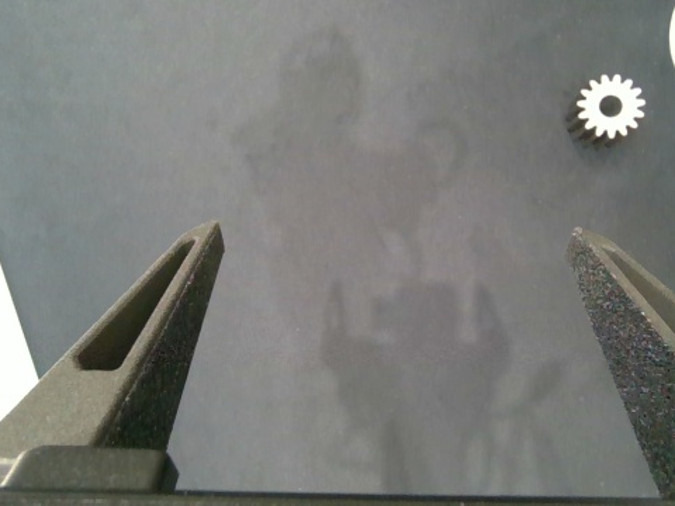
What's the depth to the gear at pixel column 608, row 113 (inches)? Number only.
12.0
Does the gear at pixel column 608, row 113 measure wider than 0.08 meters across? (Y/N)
N
